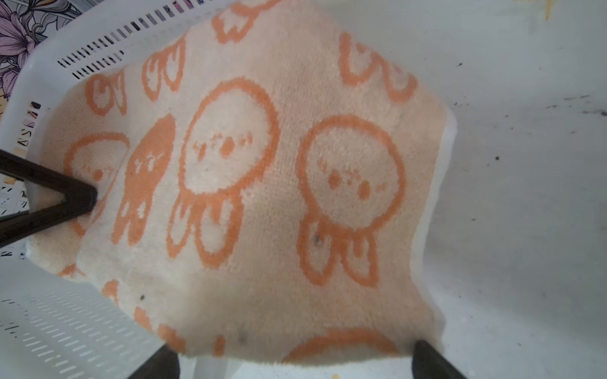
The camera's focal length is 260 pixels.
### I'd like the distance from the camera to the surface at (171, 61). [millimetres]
138

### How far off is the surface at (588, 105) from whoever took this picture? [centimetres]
15.1

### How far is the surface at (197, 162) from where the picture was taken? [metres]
0.110

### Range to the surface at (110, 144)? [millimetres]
160

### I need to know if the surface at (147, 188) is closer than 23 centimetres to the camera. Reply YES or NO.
YES

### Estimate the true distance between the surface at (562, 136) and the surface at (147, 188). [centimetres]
22.6

